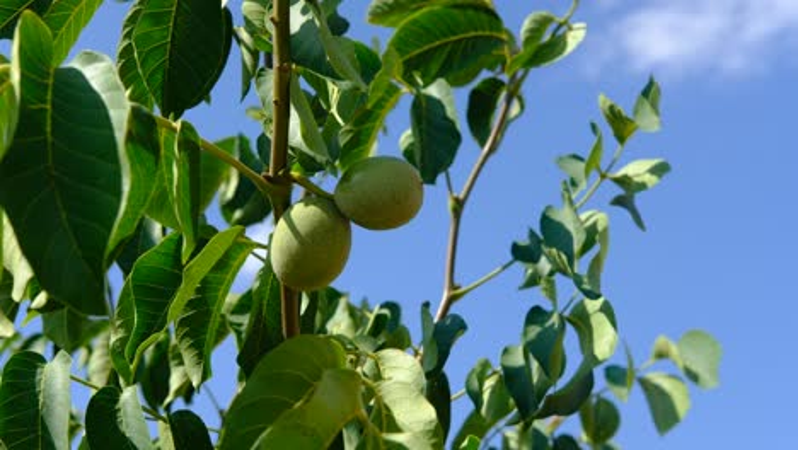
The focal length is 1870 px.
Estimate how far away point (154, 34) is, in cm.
88.1
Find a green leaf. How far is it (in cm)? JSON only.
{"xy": [208, 304], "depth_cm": 94.5}
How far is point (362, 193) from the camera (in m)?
0.903
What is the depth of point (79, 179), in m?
0.684
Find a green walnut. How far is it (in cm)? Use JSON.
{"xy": [311, 244], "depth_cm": 88.0}
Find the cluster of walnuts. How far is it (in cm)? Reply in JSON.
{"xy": [329, 220], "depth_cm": 89.5}
